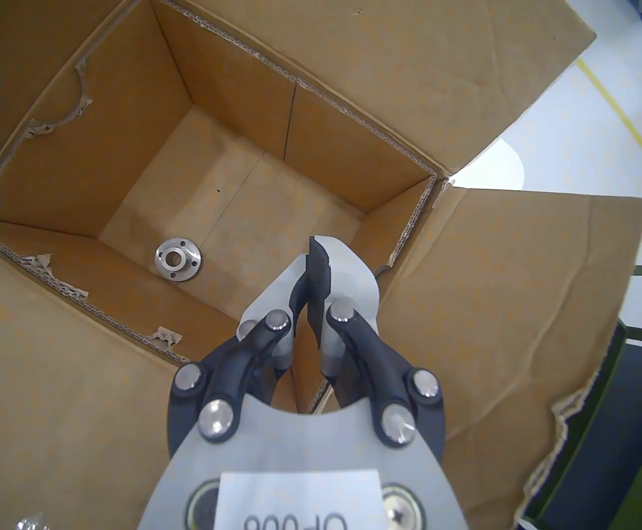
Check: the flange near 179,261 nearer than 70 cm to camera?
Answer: yes
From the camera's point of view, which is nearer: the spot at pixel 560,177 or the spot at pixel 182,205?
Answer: the spot at pixel 182,205
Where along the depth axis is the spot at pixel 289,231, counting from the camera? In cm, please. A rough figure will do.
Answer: ~34 cm
